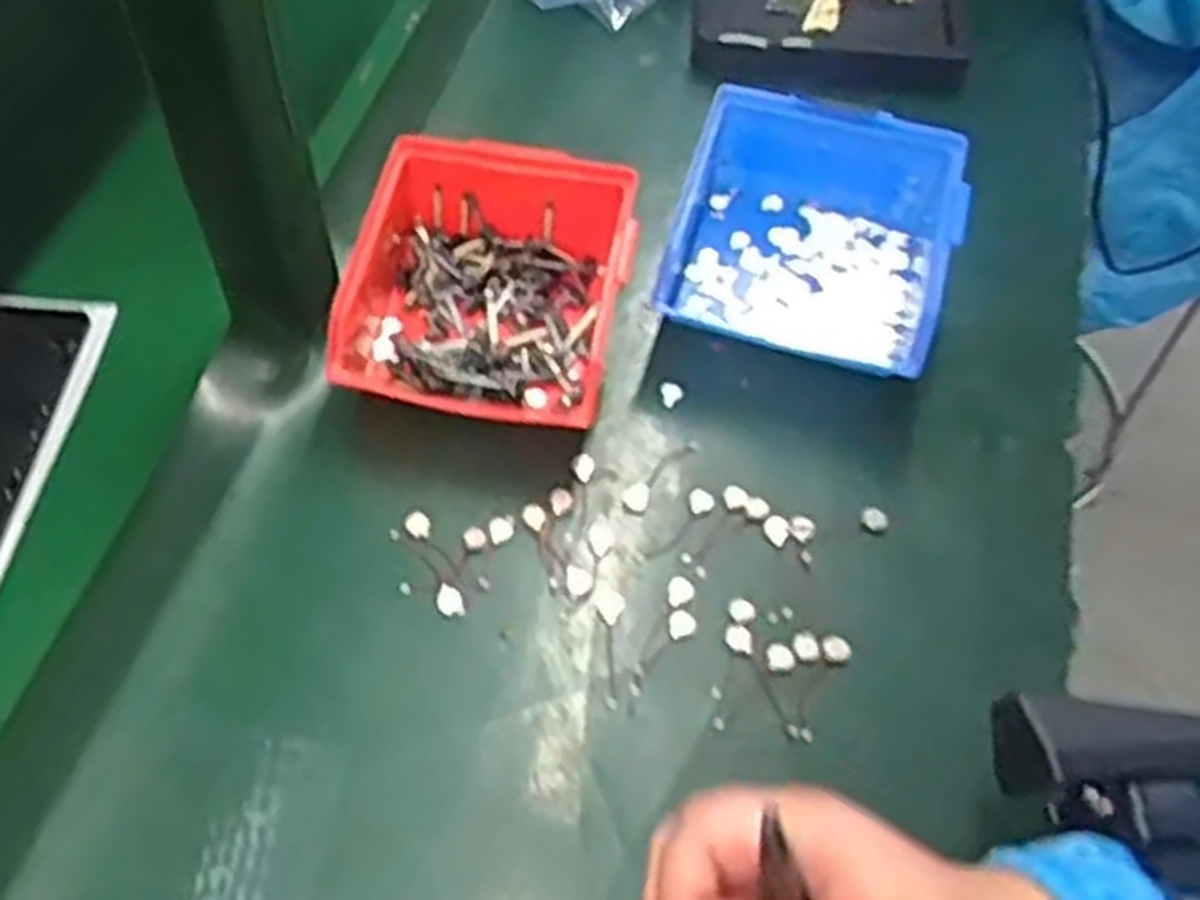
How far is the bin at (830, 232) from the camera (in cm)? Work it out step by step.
Endpoints: (681, 195), (952, 263)
Real size: about 13.6 cm
Apparent size = sqrt((952 - 681)^2 + (263 - 195)^2) = 279 px
Focal length: about 1120 px
Distance from the camera = focal length * real size / apparent size = 1120 * 13.6 / 279 = 54.6 cm
